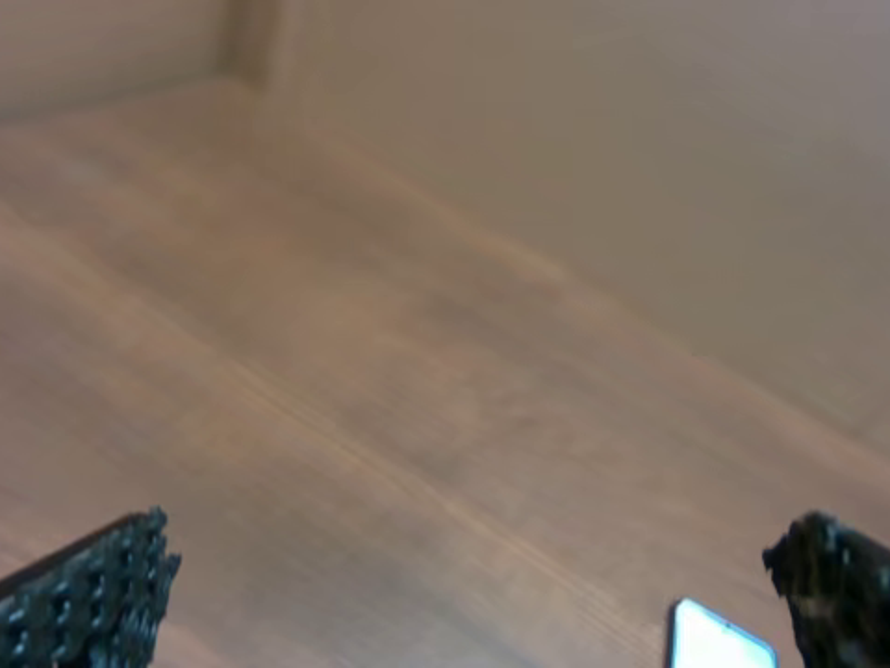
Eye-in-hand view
Tell me whether the phone is left or right of the end effector.
Right
fingertips to the phone, forward component along the approach axis only? Round it.
8 in
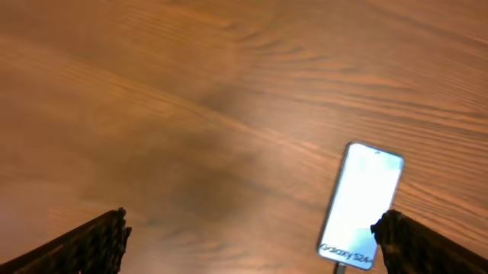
Tell me whether the phone is left or right of the end effector.
Right
fingertips to the phone, forward component along the approach axis only? Round it.
8 in
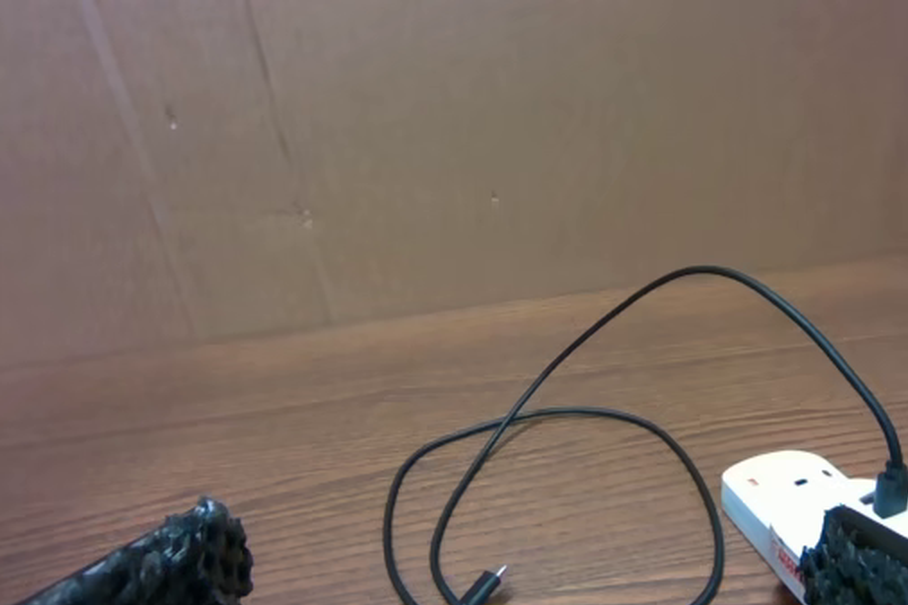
Tell me whether the black plug seen at (x=894, y=482) is left or right of the end effector.
Right
fingertips to the black plug seen at (x=894, y=482), forward component along the approach axis only? Round it.
5 in
